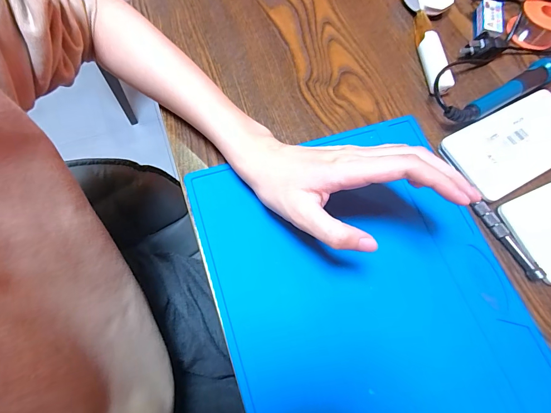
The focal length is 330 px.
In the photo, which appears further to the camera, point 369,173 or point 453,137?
point 453,137

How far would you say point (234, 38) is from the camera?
353 millimetres

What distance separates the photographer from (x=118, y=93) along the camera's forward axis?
1.138 meters

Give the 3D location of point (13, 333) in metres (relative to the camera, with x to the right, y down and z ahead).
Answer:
(-0.175, 0.085, 0.213)

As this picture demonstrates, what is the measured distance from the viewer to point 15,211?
0.219 m

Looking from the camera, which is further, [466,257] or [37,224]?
[466,257]

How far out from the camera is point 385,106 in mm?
334

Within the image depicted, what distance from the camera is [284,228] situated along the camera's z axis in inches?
10.82

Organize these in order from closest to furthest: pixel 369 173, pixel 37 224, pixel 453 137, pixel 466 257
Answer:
pixel 369 173, pixel 37 224, pixel 466 257, pixel 453 137

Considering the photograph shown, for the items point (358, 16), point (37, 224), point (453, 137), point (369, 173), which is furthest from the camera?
point (358, 16)

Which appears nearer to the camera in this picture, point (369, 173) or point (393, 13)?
point (369, 173)

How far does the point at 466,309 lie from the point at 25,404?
0.336 m

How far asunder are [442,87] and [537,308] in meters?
0.215

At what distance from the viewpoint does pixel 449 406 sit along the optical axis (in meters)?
0.234

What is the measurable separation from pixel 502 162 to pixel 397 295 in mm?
164

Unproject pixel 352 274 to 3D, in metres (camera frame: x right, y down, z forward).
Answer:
(0.062, 0.054, 0.264)

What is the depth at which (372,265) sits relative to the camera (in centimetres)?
26.7

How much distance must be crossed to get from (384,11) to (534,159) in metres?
0.230

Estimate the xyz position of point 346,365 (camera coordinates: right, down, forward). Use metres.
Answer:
(0.053, 0.118, 0.242)

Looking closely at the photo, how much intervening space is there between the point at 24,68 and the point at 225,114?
0.145 m

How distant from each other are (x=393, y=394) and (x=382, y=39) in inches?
13.77

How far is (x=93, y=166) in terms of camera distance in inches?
19.56

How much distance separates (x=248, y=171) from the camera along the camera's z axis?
25.0 centimetres
